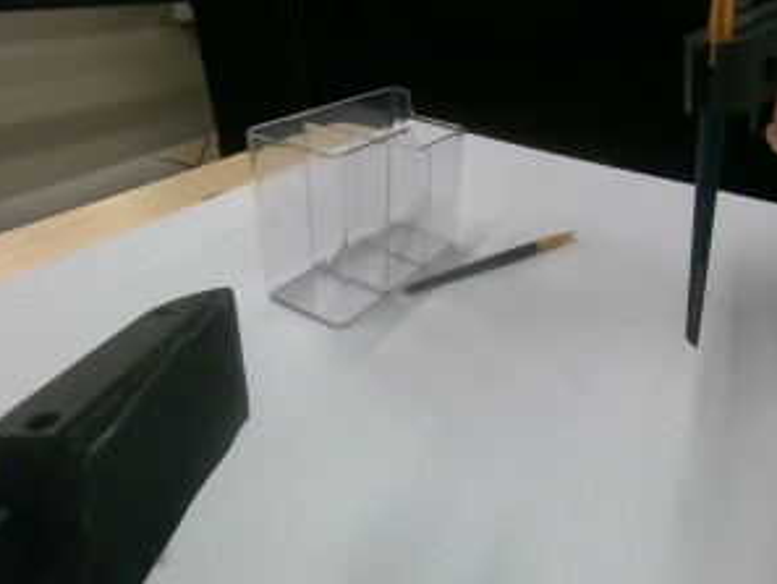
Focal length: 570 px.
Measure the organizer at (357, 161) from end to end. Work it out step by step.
True span ≈ 12.5 cm
Endpoints: (349, 99), (377, 302)
Span in the image = √((377 - 349)² + (302 - 99)²) = 205 px
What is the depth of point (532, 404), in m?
0.275
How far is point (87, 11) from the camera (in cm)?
134.1
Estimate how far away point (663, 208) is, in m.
0.491
